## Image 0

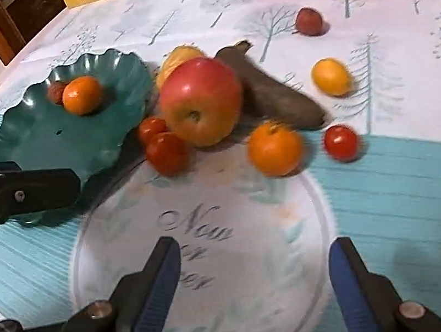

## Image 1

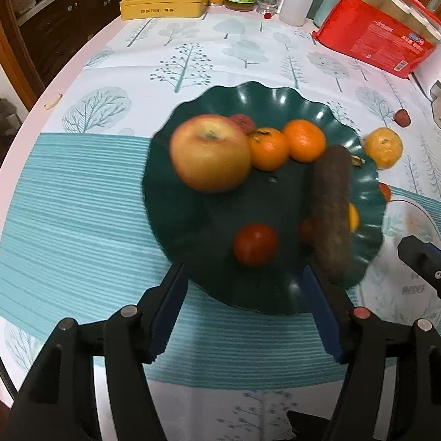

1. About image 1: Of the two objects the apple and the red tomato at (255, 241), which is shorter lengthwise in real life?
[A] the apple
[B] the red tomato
B
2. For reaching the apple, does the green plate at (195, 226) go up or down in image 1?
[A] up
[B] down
A
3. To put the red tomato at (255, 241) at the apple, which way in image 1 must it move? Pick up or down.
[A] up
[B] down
A
